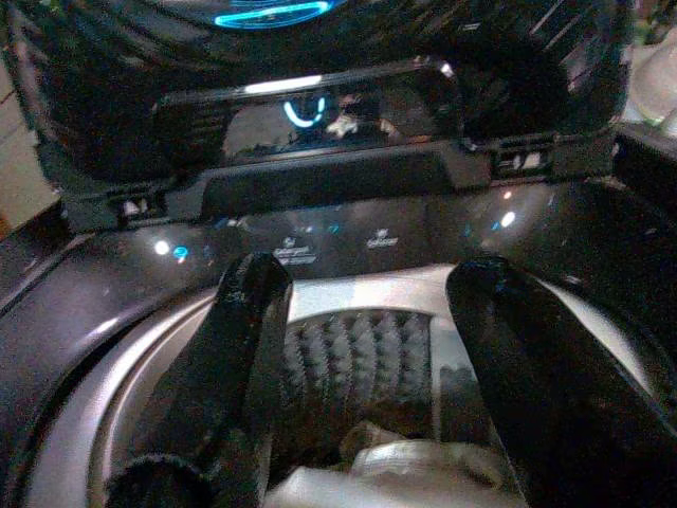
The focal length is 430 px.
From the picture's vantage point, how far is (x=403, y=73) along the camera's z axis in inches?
12.84

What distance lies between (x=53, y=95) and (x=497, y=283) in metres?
0.392

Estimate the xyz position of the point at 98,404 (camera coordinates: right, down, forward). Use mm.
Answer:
(-202, 132, 358)

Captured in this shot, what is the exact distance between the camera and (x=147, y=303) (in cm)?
41.2

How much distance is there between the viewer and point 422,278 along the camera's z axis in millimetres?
394

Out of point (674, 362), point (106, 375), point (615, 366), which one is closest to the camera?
point (615, 366)

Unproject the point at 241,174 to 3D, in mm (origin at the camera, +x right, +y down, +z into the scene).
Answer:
(-83, -64, 367)

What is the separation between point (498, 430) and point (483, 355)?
14 millimetres

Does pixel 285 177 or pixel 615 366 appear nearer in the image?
pixel 615 366

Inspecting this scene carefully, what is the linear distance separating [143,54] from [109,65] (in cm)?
3.0

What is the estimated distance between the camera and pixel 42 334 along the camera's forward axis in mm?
350

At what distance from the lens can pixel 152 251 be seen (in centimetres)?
40.6

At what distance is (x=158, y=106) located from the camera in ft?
1.136

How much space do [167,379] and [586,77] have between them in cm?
36.3

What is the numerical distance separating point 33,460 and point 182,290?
0.172m

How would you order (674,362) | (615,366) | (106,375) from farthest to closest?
(106,375) → (674,362) → (615,366)

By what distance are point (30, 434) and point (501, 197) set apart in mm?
414

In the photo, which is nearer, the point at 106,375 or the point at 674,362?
the point at 674,362

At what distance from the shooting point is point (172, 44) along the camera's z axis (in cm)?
32.6

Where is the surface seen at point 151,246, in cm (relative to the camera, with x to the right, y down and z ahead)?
(-17.7, -0.2, 40.4)

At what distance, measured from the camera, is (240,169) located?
0.366 m

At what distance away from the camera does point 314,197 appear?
378 millimetres

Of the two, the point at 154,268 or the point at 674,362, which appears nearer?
the point at 674,362
